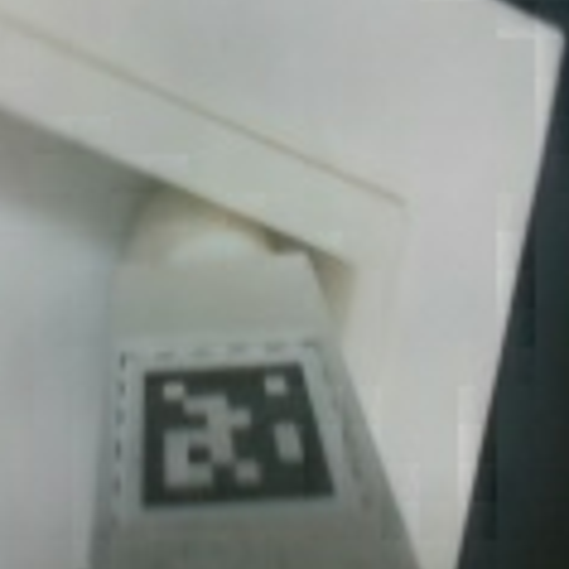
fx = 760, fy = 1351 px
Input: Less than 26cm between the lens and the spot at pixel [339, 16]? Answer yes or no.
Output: yes
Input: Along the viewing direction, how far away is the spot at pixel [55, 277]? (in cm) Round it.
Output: Estimated at 14cm.
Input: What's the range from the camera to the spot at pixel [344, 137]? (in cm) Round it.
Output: Looks like 12cm.
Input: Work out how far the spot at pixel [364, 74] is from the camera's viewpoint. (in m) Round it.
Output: I'd say 0.12m.
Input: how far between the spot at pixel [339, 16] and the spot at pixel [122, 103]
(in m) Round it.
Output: The distance is about 0.03m.
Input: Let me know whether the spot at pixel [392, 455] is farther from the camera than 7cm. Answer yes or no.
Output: yes
